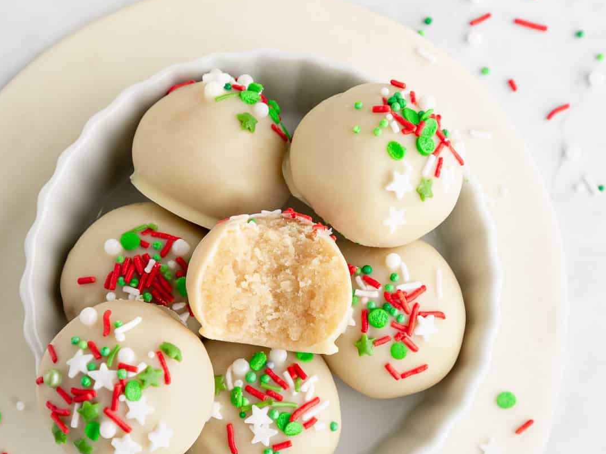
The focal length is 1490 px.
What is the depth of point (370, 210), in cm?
32.5
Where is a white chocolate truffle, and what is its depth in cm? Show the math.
Position in the image: (374, 166)
Opposite edges: (297, 127), (454, 204)
Size in pixels = √((454 - 297)² + (204 - 127)²) = 175 px
True size ≈ 3.8 cm
Depth = focal length · true size / size in pixels = 1490 · 3.8 / 175 = 32.4 cm
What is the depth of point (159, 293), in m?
0.334
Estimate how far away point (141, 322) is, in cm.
31.9
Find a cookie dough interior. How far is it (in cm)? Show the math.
Position in the image: (272, 285)
Opposite edges: (191, 283), (348, 289)
Size in pixels = √((348 - 191)² + (289 - 283)²) = 157 px
True size ≈ 3.5 cm
Depth = focal length · true size / size in pixels = 1490 · 3.5 / 157 = 33.2 cm
